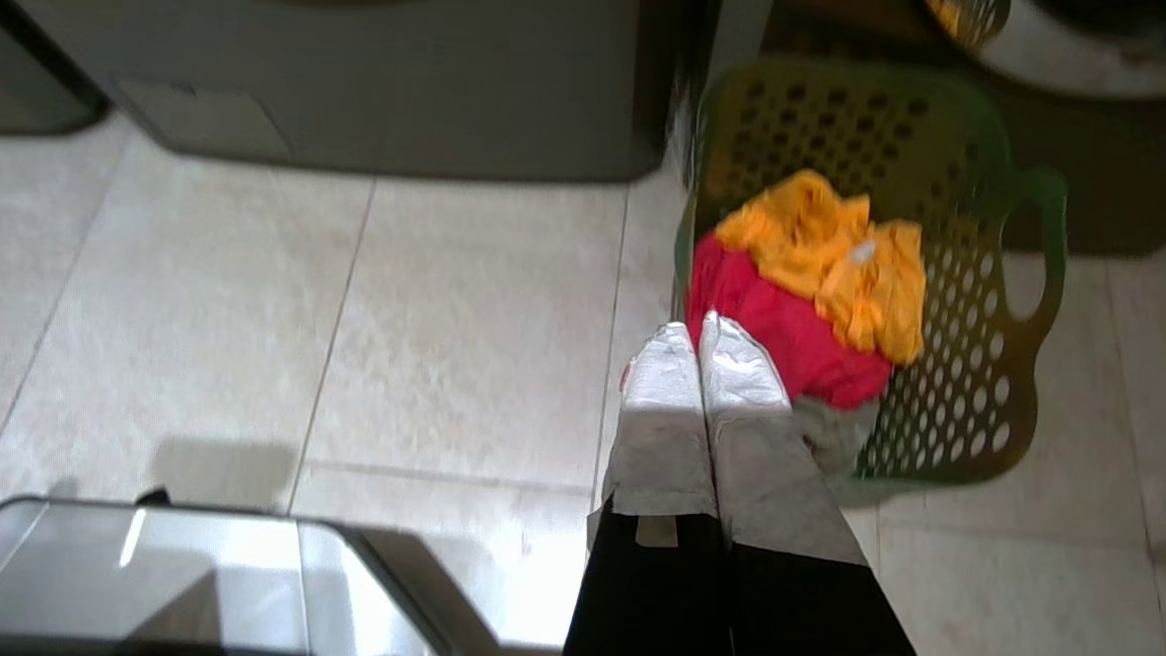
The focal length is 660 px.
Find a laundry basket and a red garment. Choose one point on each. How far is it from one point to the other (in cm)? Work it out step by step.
Laundry basket: at (963, 405), depth ≈ 59.6 cm
Red garment: at (802, 344), depth ≈ 67.2 cm
Difference in the image plane ≈ 14.2 cm
Depth difference = 67.2 - 59.6 = 7.6 cm
Straight-line distance = √(difference in the image plane² + depth difference²) = √(14.2² + 7.6²) = 16.1 cm
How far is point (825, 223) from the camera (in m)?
0.726
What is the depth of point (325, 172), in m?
0.876
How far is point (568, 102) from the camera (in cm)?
73.6
